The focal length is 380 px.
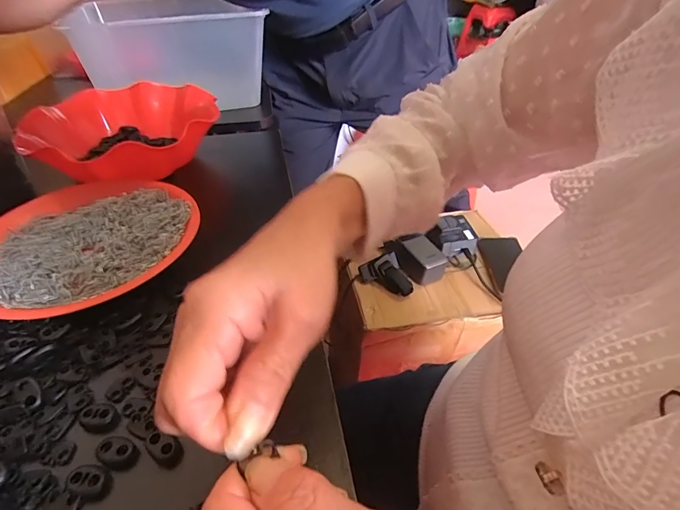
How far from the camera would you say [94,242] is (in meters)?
0.347

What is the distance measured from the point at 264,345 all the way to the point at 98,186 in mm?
342

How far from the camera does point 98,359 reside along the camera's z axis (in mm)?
253

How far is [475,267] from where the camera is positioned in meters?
0.751

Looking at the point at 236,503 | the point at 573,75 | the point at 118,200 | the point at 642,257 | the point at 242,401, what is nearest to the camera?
the point at 236,503

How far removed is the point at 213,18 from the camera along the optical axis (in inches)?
21.67

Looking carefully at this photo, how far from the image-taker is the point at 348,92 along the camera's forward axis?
716mm

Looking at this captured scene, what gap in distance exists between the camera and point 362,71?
0.687 metres

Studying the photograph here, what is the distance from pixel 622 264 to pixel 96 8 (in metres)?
0.954

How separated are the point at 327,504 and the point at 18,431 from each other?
0.209 m

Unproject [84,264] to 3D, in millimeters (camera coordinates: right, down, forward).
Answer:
(-224, 8, 317)

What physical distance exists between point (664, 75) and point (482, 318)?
508mm

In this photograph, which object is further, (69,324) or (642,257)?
(69,324)

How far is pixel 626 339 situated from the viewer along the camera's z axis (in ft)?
0.519

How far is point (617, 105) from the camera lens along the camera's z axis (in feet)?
0.645

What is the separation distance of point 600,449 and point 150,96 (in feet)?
2.015

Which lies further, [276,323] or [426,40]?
[426,40]

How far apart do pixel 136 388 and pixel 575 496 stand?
247mm

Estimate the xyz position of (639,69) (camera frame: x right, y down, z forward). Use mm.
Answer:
(136, -85, 185)

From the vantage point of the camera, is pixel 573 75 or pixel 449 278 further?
pixel 449 278

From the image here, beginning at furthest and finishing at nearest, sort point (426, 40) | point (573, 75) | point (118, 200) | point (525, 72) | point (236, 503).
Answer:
point (426, 40) → point (118, 200) → point (525, 72) → point (573, 75) → point (236, 503)

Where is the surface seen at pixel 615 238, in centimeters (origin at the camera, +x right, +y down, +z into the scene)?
(12.9, -0.8, 19.1)

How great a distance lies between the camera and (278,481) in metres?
0.139
